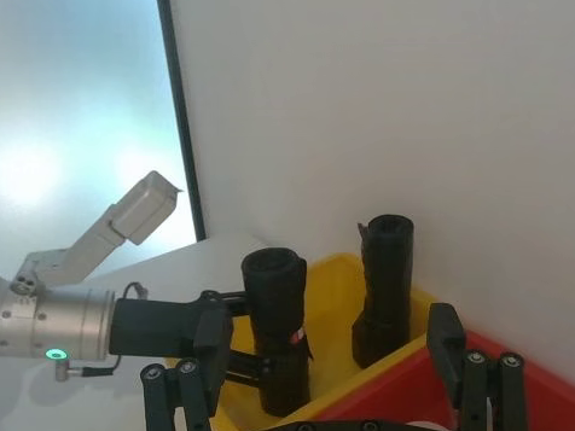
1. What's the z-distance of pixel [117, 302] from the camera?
15.1 inches
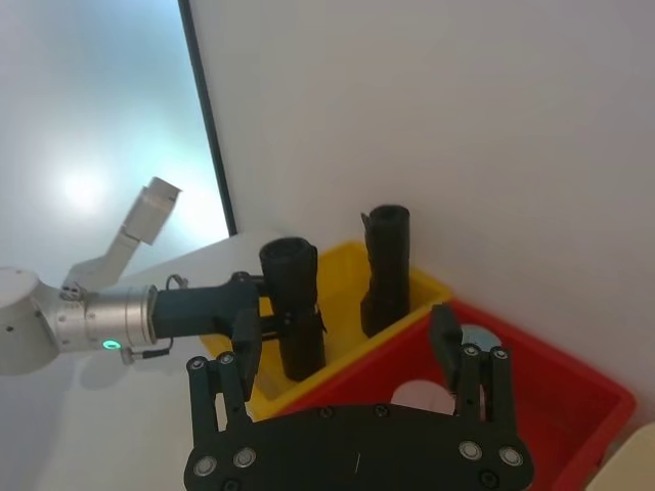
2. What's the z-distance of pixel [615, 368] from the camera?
12.9 inches
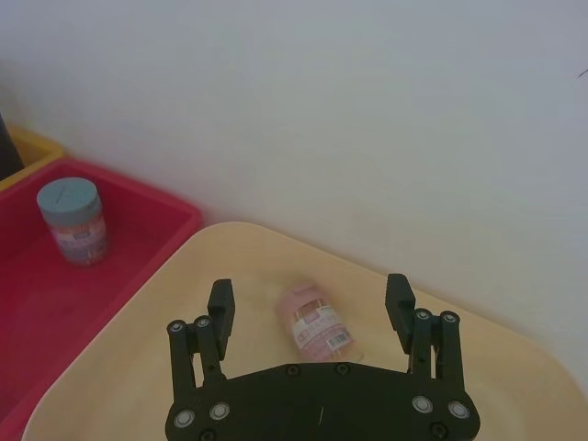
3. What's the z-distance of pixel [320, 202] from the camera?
12.5 inches
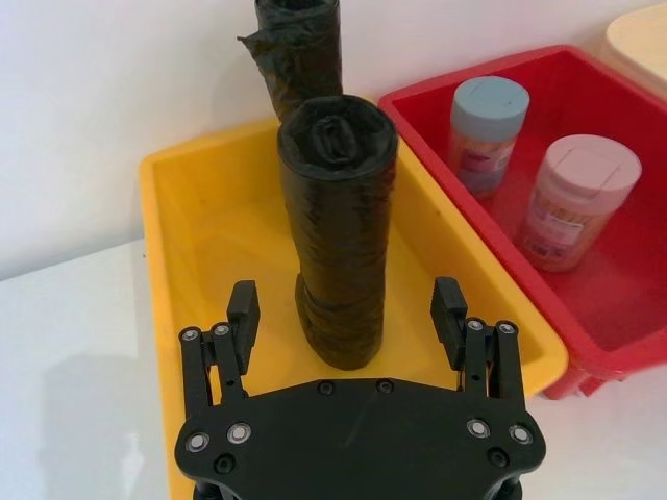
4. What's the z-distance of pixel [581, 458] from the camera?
8.7 inches
